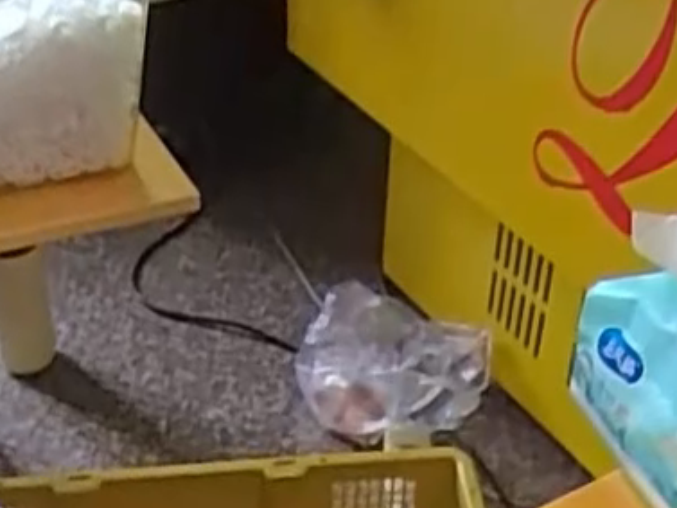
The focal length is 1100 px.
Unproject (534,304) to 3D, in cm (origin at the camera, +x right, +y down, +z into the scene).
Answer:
(21.2, 5.4, 118.3)

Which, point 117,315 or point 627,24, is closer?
point 627,24

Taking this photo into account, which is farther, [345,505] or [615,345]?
[345,505]

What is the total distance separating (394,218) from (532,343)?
0.230 m

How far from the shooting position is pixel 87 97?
0.693 meters

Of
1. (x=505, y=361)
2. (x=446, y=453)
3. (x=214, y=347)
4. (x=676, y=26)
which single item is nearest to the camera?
(x=676, y=26)

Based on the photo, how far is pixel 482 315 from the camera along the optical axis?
4.281ft

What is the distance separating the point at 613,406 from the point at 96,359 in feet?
3.149

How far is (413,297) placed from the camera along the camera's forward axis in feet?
4.482

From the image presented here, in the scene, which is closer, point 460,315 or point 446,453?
point 446,453

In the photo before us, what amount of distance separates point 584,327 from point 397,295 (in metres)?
0.873

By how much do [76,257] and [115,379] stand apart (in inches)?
10.04

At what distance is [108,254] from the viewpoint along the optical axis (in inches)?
60.42

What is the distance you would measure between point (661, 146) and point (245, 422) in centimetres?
63.9

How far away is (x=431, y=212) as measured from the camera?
1244 millimetres

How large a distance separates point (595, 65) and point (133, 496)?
23.64 inches

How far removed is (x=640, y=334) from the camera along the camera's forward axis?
1.652 feet

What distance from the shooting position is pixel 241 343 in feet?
4.554

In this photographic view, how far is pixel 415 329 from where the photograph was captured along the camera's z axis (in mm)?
1340

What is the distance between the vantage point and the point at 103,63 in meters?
0.685

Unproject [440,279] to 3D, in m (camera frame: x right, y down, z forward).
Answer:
(0.122, 0.030, 1.315)

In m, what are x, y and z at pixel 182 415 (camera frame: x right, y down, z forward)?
(-0.180, 0.187, 1.290)

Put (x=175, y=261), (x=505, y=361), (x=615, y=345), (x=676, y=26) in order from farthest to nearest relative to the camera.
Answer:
(x=175, y=261), (x=505, y=361), (x=676, y=26), (x=615, y=345)
